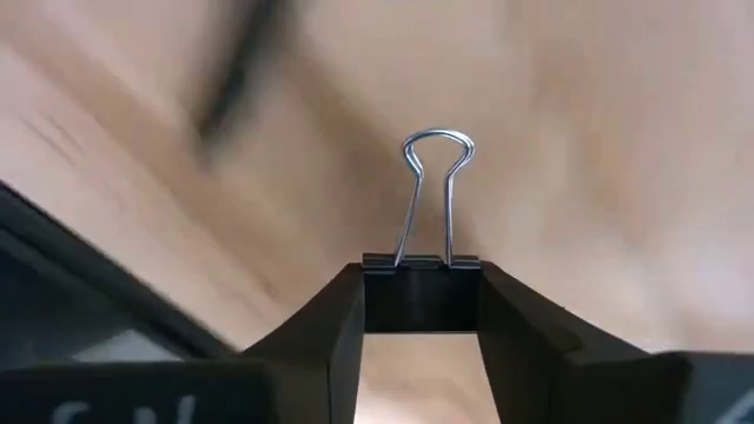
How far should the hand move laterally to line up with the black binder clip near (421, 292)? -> 1 millimeter left.
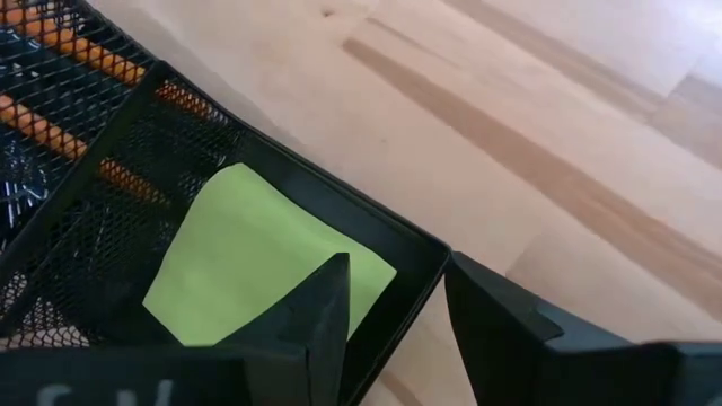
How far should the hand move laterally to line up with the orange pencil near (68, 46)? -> 133 millimeters left.
